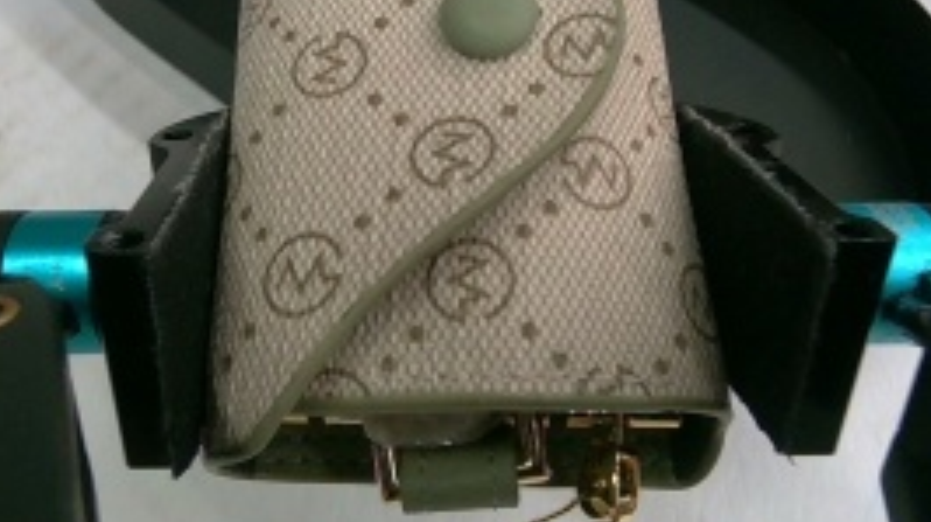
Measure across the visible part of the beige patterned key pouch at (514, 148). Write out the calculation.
Physical size ≈ 5.8 cm
Edges: (232, 148), (677, 148)
Apparent size = 677 - 232 = 445 px
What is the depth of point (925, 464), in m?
0.073
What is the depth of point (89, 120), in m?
0.212
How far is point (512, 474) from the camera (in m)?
0.088
